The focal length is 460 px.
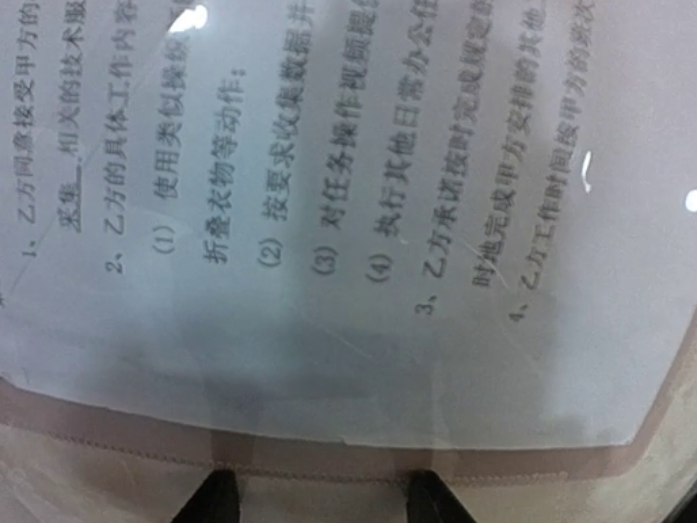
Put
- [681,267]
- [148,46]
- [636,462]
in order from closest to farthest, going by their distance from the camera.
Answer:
1. [148,46]
2. [681,267]
3. [636,462]

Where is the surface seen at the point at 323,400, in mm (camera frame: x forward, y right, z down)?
(84, -5, 26)

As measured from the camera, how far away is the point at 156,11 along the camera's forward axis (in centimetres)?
5.8

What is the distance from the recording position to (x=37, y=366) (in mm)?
78

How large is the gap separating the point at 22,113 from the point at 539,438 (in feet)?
0.398

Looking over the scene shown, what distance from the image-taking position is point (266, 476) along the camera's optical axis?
0.091 m

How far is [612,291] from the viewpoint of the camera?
0.081 m

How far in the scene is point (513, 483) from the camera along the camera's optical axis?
9.8 centimetres

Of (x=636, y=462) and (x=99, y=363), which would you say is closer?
(x=99, y=363)

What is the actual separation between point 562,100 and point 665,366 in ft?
0.225

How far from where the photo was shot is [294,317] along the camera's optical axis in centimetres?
7.8

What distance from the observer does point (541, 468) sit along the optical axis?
0.097 m

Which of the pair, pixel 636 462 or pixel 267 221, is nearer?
pixel 267 221

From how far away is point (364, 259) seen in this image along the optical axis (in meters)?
0.075

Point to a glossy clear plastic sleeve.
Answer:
(651,385)

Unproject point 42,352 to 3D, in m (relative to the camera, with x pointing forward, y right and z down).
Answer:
(0.077, -0.061, 0.019)

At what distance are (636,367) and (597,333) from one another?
18 millimetres

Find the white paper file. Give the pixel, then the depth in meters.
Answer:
(339, 140), 0.068 meters

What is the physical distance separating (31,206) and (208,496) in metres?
0.063
